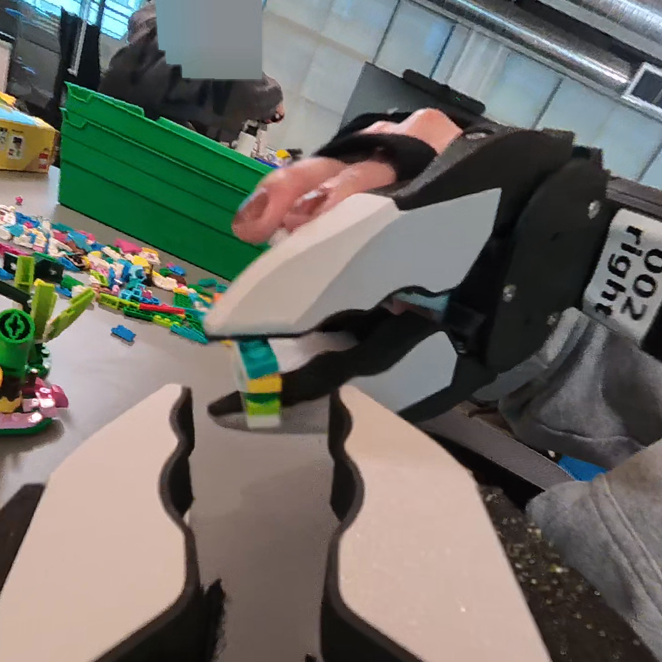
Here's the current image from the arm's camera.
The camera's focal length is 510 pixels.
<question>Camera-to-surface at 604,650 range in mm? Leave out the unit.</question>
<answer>65</answer>
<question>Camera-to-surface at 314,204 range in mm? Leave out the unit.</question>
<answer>151</answer>
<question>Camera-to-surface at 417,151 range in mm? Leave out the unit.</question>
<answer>166</answer>
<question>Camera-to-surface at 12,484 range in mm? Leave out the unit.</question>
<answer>195</answer>
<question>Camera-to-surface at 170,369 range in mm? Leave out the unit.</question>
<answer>359</answer>
